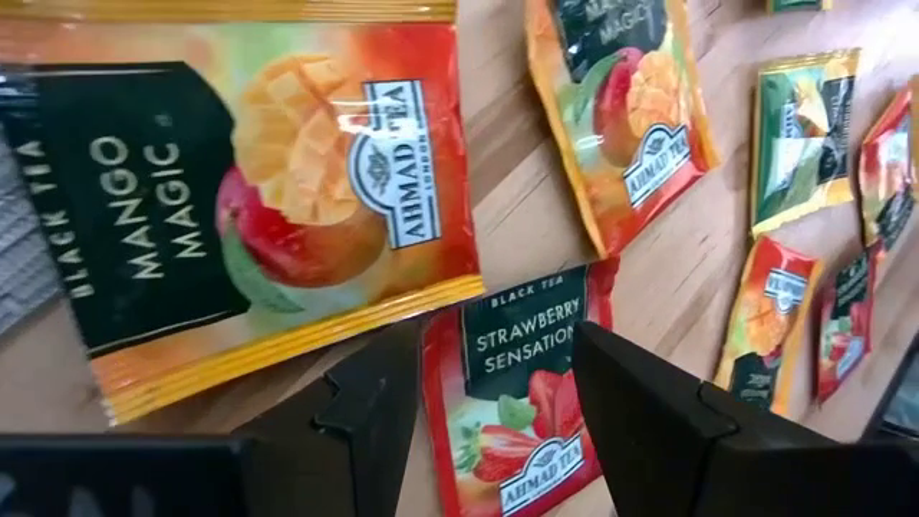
Prompt: After turning the picture upside down, would the red Strawberry Sensation packet at [520, 388] end up nearer the top edge than the orange Mango Magic packet at [246, 187]?
Response: yes

Prompt: In standard image pixel coordinates, would the check x(the orange Mango Magic packet at [246, 187]) > x(the red Strawberry Sensation packet at [520, 388]) pass?
Response: no

Prompt: If this photo were flipped top-to-bottom, would the red Strawberry Sensation packet at [520, 388] appear to the right or left of the orange Mango Magic packet at [246, 187]?
Response: right

Prompt: If this were one lens of a stereo pair, which would show the smaller disparity between left and right images: the orange Mango Magic packet at [246, 187] or the red Strawberry Sensation packet at [520, 388]?
Response: the red Strawberry Sensation packet

Prompt: Using a depth slice that isolates whichever of the orange Mango Magic packet at [246, 187] and the red Strawberry Sensation packet at [520, 388] is nearer, would the slice exclude the red Strawberry Sensation packet at [520, 388]?
Response: yes

